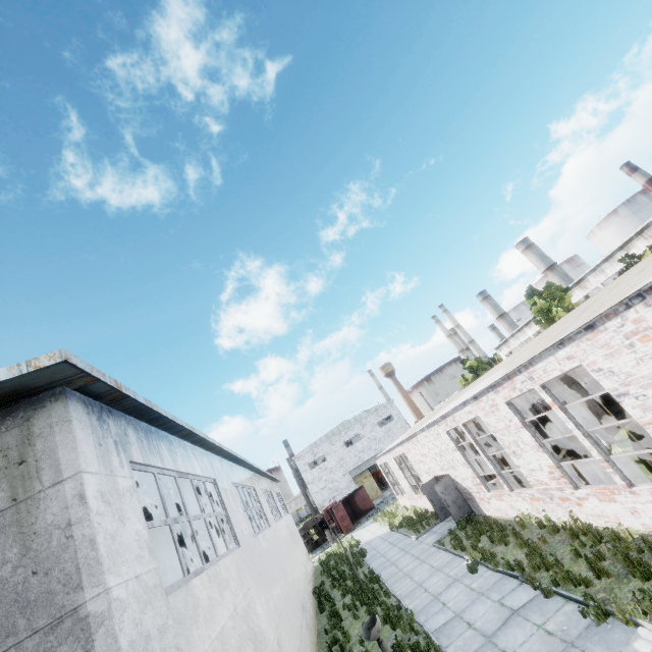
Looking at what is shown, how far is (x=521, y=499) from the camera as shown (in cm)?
1309

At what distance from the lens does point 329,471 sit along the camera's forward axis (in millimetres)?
49812

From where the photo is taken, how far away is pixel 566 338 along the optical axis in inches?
324

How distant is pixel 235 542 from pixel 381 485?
59.2 m

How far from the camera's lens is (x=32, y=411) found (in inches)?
176

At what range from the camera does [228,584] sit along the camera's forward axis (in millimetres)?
7289

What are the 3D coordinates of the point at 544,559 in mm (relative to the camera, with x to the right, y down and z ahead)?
(6347, 6791, 9469)

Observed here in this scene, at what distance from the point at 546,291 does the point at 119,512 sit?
31.9 m

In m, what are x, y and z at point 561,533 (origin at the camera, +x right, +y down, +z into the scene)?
(7.83, 6.89, 10.83)

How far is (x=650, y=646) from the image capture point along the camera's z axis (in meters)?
5.70

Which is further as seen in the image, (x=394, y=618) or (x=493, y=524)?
(x=493, y=524)

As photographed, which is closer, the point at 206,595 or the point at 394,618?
the point at 206,595

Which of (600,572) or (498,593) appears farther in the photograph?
(498,593)

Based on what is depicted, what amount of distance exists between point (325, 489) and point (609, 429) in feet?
142

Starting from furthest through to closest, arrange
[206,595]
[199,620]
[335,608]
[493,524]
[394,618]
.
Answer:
[335,608] → [493,524] → [394,618] → [206,595] → [199,620]

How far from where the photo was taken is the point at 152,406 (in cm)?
654

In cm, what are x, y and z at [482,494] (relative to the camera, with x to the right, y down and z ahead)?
(760, 819, 1584)

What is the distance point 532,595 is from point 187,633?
9015mm

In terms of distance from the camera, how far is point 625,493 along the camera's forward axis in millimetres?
8664

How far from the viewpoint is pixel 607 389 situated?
785cm

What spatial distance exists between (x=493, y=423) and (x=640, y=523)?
4.57 metres

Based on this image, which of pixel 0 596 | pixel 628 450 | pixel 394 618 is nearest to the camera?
pixel 0 596

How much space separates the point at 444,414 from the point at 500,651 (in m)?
8.91
